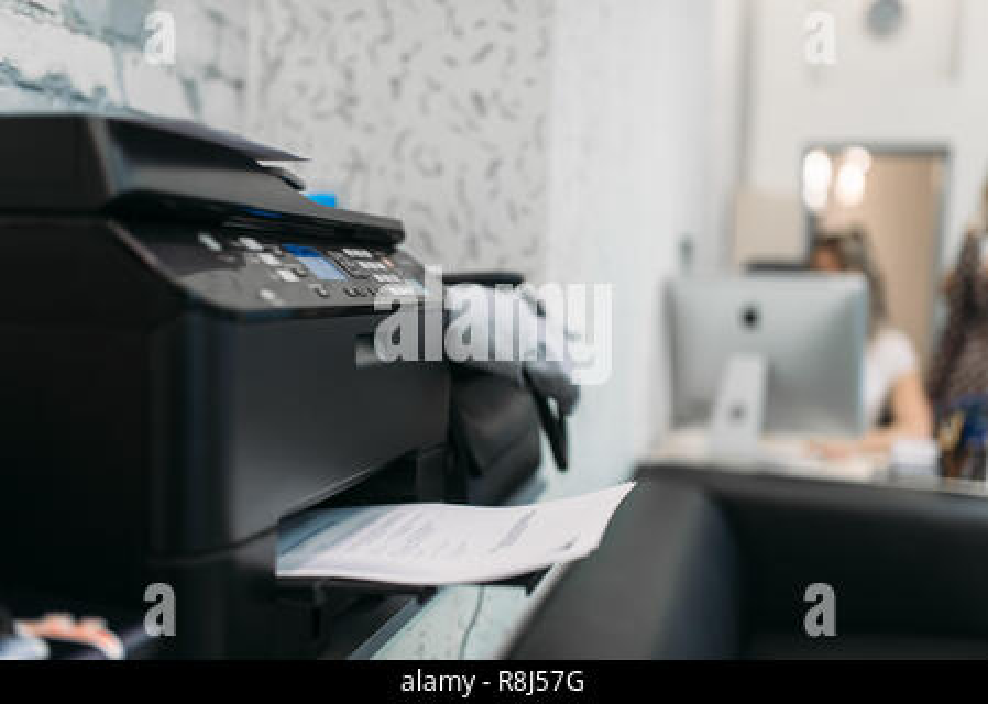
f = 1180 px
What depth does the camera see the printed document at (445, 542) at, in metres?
Around 0.751m.

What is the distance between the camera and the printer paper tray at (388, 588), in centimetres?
Around 70.3cm.

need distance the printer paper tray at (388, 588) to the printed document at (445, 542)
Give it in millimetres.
Around 61mm.

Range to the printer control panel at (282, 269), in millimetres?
Around 734mm.

